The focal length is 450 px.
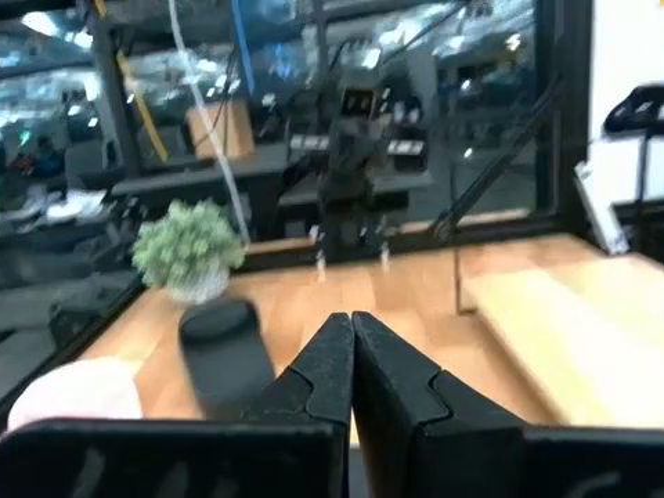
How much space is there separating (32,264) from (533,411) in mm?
4007

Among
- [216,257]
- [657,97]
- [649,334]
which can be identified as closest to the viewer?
[649,334]

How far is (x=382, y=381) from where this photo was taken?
0.073 metres

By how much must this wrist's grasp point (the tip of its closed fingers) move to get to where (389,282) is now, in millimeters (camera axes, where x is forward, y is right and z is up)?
(538, 76, -28)

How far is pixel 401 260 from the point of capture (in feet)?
2.388

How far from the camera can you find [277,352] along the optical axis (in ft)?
1.650

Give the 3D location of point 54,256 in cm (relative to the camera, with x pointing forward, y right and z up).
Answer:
(340.0, -218.4, -6.0)

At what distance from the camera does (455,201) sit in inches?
30.18

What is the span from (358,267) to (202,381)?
36.3 centimetres

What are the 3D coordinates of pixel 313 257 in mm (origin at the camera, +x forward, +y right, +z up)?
(764, -33, -15)

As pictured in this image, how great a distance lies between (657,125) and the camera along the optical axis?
28.00 inches

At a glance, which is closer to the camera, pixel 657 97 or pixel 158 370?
pixel 158 370

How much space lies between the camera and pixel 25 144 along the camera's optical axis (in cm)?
319.3

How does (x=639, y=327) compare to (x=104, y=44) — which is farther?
(x=104, y=44)

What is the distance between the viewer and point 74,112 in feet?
10.295

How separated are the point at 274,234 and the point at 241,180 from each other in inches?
5.98

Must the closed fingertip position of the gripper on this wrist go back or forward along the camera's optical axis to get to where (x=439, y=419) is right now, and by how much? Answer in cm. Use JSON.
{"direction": "back", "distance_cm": 5.1}

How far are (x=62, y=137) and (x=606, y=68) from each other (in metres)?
3.482

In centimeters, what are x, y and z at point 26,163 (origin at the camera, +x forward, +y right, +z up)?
(323.9, -229.5, 64.0)

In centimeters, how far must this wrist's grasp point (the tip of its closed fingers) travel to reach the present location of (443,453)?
5.9

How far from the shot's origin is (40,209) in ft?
7.021

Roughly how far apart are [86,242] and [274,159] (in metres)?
2.717

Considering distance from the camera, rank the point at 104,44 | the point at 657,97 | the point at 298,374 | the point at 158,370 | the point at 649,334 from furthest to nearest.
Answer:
1. the point at 104,44
2. the point at 657,97
3. the point at 158,370
4. the point at 649,334
5. the point at 298,374

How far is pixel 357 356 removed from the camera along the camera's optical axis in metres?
0.084

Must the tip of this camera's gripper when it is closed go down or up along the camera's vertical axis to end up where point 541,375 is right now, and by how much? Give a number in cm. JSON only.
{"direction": "down", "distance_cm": 7.2}

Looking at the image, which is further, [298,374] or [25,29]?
[25,29]

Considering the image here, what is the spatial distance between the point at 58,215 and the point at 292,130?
6.124 ft
